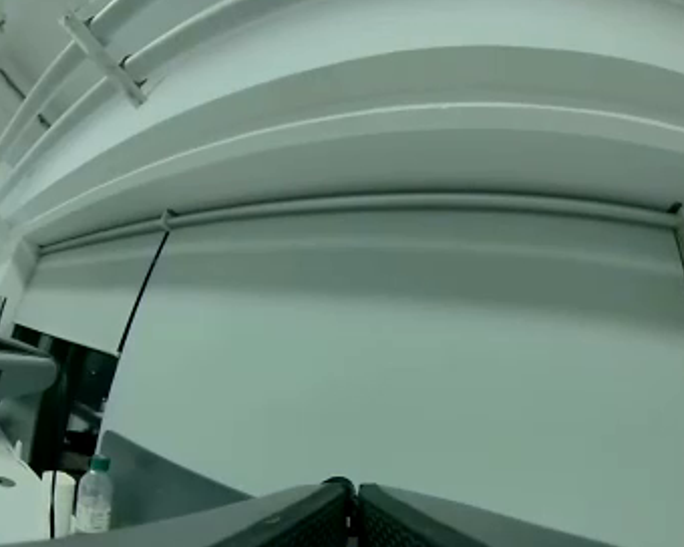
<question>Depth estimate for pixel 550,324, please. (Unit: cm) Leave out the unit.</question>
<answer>57.9</answer>
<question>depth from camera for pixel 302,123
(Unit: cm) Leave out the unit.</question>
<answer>87.0</answer>
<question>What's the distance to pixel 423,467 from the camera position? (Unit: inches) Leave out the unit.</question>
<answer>20.2</answer>
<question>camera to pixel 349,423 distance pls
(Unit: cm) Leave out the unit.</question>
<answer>60.8</answer>
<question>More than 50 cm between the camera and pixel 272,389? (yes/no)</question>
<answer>Yes</answer>
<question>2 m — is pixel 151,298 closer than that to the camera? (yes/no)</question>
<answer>Yes</answer>
